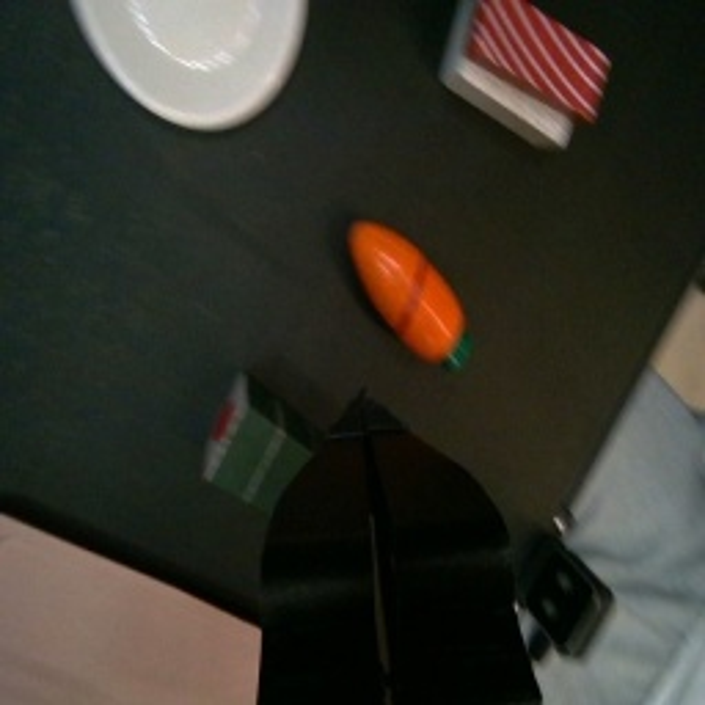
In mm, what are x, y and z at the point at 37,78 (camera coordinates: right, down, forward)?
(-146, -96, 197)

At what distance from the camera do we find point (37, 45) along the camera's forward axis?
19.4 centimetres

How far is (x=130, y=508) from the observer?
25.0cm

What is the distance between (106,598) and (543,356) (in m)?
0.292

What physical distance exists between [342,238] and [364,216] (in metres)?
0.015

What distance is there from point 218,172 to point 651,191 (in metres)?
0.263

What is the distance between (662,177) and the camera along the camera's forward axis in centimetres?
27.1

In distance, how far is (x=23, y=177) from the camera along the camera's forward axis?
20.5cm

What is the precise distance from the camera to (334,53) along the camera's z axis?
0.219 meters

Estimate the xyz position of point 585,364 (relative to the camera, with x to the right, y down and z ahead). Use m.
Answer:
(0.156, 0.005, 0.289)

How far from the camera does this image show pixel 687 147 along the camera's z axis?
0.270 metres

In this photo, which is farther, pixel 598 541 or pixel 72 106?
pixel 598 541

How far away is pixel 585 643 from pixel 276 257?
0.912ft

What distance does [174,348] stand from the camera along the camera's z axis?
23.5 centimetres

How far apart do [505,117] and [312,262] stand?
123 mm

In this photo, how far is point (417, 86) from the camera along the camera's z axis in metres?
0.231

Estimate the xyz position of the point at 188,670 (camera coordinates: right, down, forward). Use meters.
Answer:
(-0.105, 0.150, 0.272)

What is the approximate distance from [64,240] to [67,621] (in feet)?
0.541

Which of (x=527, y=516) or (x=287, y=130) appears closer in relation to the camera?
(x=287, y=130)

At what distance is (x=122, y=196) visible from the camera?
214mm

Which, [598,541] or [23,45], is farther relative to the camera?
[598,541]
